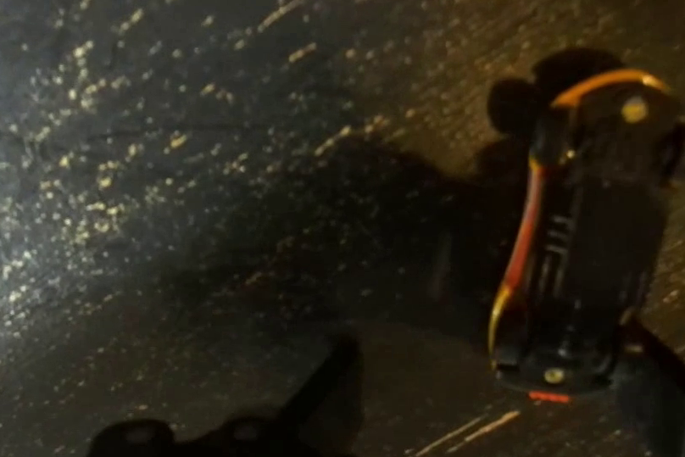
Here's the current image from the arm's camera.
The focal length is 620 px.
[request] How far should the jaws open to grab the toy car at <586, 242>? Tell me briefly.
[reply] 0.03 m
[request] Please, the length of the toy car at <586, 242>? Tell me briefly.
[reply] 0.07 m end to end.
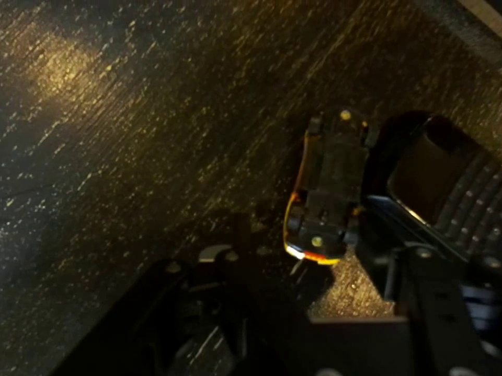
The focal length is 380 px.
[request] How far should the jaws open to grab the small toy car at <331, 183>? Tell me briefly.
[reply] 0.03 m
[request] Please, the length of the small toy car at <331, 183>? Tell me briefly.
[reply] 0.07 m end to end.
